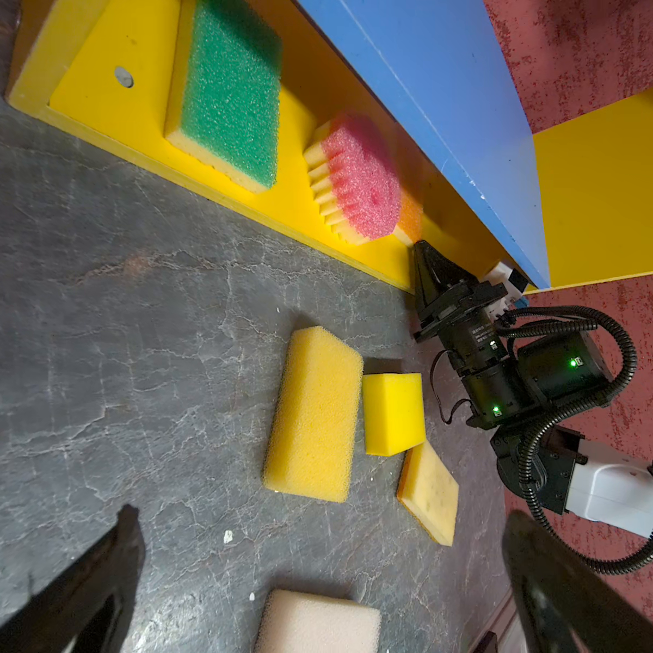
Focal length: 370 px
Q1. Is the x-value of the bright yellow sponge at x=314, y=425 larger than that of the golden sponge at x=427, y=493 in the image?
A1. no

Q2. To slide the bright yellow sponge at x=314, y=425 horizontally in the image until it touches the golden sponge at x=427, y=493, which way does the bright yellow sponge at x=314, y=425 move, right or left?
A2. right

Q3. A rangefinder aimed at the cream rectangular foam sponge at x=307, y=622 accidentally measured the golden sponge at x=427, y=493 instead. Is the resulting reading for the cream rectangular foam sponge at x=307, y=622 too high or too low?
A3. too high

Q4. Panning which way, left or right, would be a mistake if you want the green sponge at x=224, y=100 centred in the shot?
A4. right

Q5. Ranking the objects by how close they appear to the image's bottom edge, closest first, does the cream rectangular foam sponge at x=307, y=622 rank above the green sponge at x=224, y=100?
A5. yes

